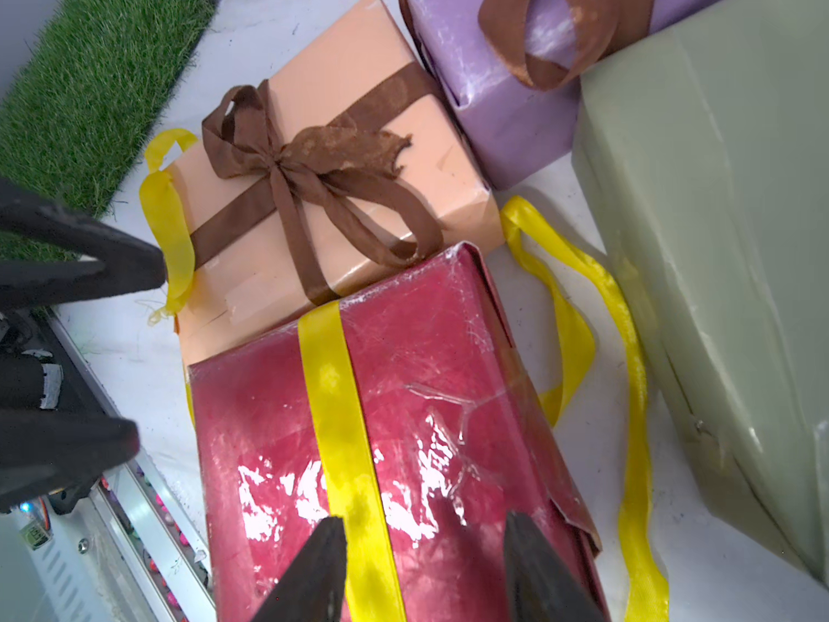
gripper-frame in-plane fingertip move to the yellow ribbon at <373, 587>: Left: 0.016m / down: 0.041m.
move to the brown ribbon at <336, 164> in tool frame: Left: 0.039m / up: 0.073m / forward: 0.118m.
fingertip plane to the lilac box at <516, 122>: 0.120m.
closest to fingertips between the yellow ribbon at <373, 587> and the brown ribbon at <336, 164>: The yellow ribbon.
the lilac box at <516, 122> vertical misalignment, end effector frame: Up: 0.089m.
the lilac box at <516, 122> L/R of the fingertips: Right.
